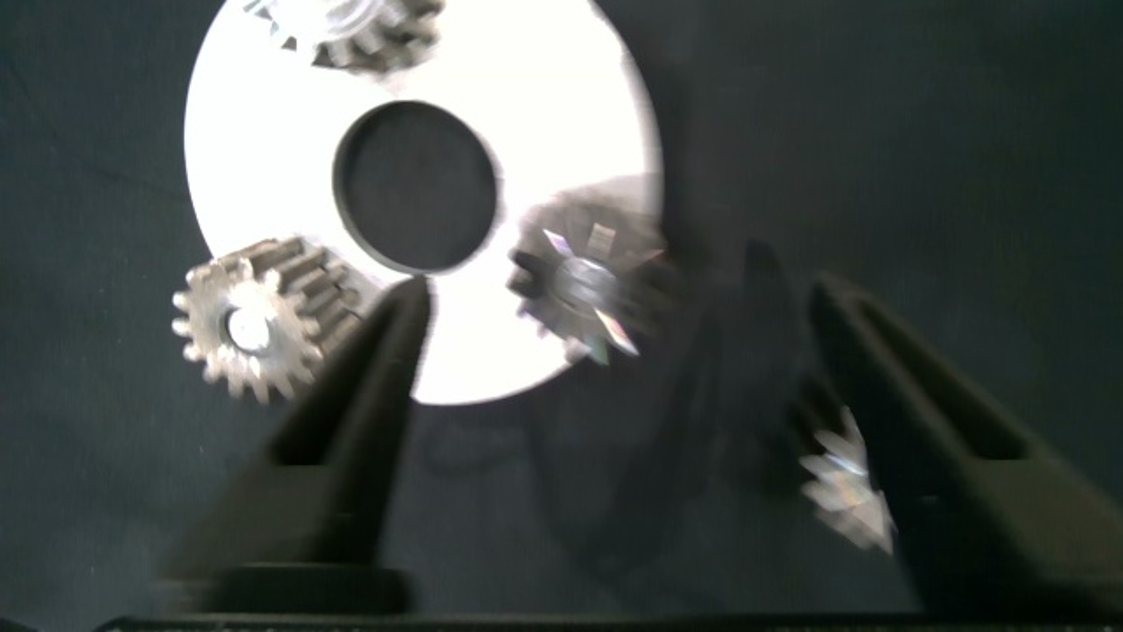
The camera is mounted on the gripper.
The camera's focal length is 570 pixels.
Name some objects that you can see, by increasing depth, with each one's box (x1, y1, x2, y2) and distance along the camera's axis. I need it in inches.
1. silver metal gear: [172, 237, 360, 404]; 5.7 in
2. silver metal gear: [509, 197, 663, 363]; 5.8 in
3. white disc: [184, 0, 662, 404]; 6.1 in
4. silver metal gear: [800, 407, 893, 553]; 6.8 in

